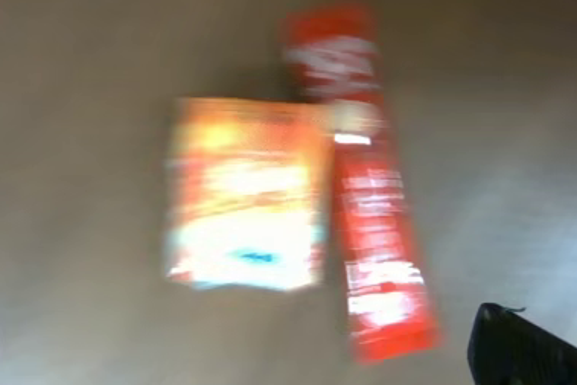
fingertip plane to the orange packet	94 mm
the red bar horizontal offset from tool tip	55 mm to the right
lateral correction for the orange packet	4 mm to the right
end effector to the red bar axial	114 mm
